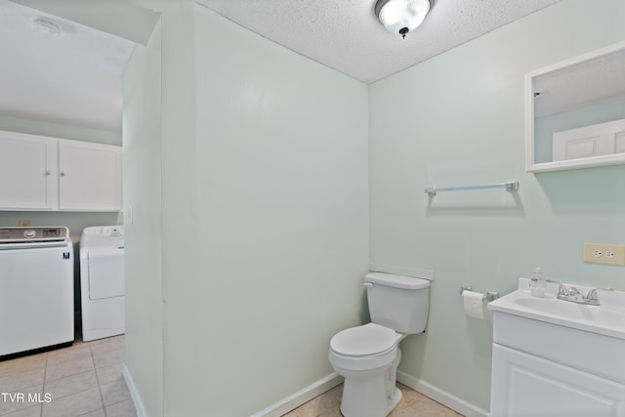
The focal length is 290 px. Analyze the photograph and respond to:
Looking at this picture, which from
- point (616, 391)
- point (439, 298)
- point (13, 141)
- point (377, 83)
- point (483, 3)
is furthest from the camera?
point (13, 141)

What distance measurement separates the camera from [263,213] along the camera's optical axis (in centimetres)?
171

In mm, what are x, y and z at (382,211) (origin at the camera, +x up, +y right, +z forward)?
(-23, 543, 2230)

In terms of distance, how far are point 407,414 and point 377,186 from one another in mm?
1528

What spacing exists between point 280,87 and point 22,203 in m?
2.97

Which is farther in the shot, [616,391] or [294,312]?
[294,312]

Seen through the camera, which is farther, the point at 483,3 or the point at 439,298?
the point at 439,298

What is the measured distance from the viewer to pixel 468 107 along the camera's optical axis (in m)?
1.79

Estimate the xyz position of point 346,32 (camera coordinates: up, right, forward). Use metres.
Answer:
(1.02, 0.20, 1.66)

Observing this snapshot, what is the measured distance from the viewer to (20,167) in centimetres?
282

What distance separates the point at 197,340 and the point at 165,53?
4.71ft

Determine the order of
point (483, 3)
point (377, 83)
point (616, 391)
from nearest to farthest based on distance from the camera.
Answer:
point (616, 391)
point (483, 3)
point (377, 83)

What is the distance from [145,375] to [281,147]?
159 cm

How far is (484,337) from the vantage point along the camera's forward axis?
1.68m

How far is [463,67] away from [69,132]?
4015mm

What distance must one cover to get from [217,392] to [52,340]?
2261 millimetres

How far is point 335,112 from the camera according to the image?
210 centimetres

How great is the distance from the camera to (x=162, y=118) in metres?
1.43

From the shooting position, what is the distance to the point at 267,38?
1729 millimetres

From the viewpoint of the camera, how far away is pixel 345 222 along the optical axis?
215cm

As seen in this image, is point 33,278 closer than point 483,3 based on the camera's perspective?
No

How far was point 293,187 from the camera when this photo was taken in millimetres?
1854

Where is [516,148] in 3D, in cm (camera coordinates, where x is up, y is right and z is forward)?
(33, 112, 158)
